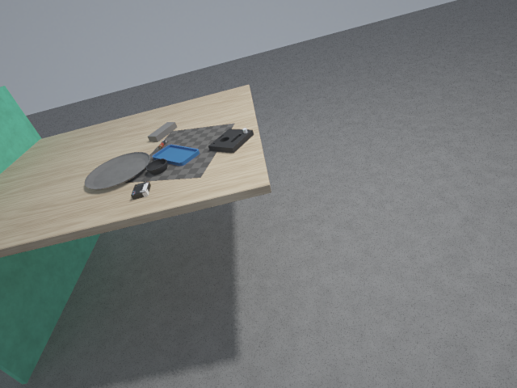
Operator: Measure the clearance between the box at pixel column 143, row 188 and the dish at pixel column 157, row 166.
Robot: Around 5.4 centimetres.
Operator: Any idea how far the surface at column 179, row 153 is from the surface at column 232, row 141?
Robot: Around 19.4 centimetres.
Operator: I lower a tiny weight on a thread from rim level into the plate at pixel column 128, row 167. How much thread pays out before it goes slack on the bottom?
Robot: Around 1.3 centimetres.
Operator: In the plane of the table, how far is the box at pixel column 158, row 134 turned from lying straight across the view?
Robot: Around 63 deg.
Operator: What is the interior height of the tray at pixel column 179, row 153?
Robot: Around 0.9 centimetres.
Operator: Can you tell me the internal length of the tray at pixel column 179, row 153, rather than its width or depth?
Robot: Around 15.6 centimetres.
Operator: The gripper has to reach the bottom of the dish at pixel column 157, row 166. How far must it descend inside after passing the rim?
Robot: Around 1.8 centimetres.
